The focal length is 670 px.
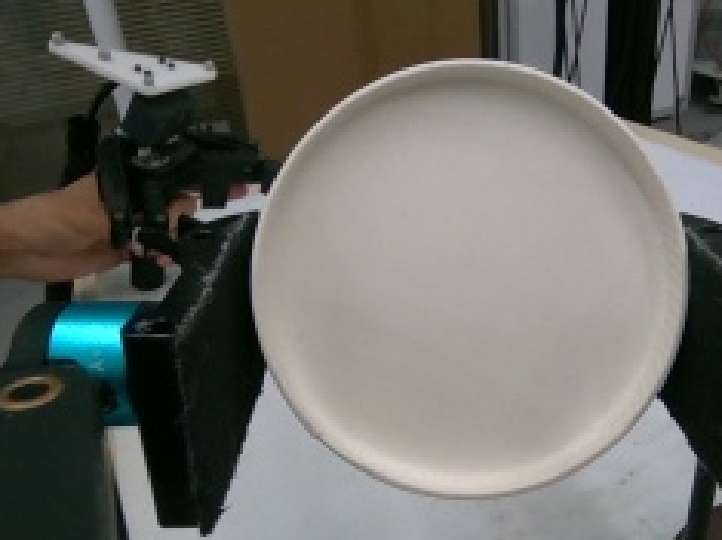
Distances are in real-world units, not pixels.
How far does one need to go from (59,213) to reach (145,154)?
6.8 centimetres

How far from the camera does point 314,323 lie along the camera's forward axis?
93 mm

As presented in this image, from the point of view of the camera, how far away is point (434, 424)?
92 mm

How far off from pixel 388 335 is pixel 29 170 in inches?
105.44

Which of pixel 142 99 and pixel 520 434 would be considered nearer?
pixel 520 434

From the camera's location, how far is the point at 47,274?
17.79 inches

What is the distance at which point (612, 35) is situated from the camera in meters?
1.53

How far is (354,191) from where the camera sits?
94 mm

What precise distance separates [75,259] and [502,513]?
0.32 metres

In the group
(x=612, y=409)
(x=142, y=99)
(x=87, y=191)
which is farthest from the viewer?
(x=87, y=191)

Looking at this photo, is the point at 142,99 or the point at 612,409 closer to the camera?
the point at 612,409

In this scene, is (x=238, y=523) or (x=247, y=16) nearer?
(x=238, y=523)

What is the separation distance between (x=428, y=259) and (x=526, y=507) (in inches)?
8.35

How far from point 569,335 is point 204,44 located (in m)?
2.44

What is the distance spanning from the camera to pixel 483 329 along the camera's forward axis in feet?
0.30

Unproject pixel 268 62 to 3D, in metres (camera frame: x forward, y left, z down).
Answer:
(2.108, 0.280, -0.638)

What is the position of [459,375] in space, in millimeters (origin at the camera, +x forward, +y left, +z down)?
(92, -14, 15)

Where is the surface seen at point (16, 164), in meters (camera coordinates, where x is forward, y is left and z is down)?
(2.441, 1.211, -0.372)

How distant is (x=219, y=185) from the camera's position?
470 millimetres

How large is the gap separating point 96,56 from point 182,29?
207.3 cm

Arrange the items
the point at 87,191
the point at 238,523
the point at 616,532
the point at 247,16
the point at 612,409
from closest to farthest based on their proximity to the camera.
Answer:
the point at 612,409
the point at 616,532
the point at 238,523
the point at 87,191
the point at 247,16

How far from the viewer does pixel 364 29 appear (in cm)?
220.0

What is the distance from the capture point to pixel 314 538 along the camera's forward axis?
0.902 feet
